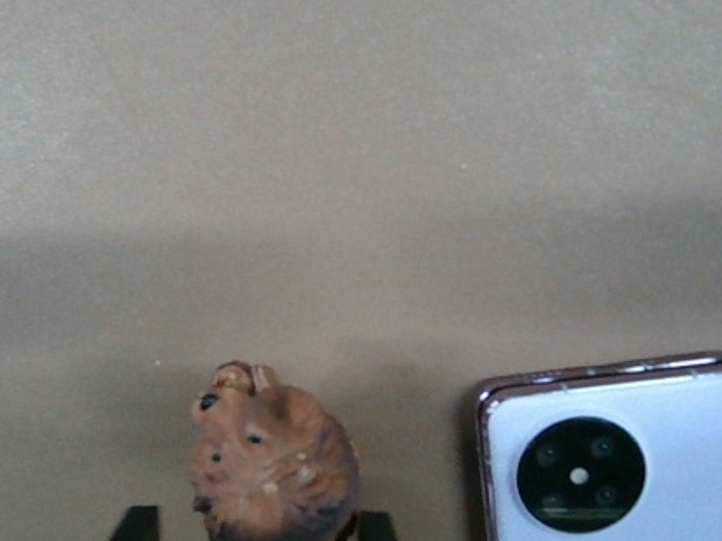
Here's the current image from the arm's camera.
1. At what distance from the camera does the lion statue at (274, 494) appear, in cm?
11.6 cm
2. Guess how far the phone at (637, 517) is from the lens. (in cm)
17.5 cm
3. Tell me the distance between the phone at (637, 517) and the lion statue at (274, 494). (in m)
0.106 m
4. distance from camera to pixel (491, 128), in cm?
17.7 cm
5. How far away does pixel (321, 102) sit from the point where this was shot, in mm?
176 mm
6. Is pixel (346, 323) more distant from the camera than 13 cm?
yes
